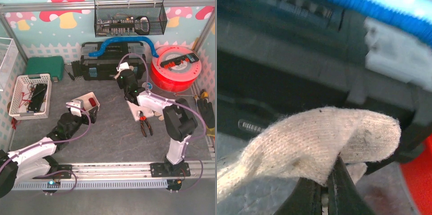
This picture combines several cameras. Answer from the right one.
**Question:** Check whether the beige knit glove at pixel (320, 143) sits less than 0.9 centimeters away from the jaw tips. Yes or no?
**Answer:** no

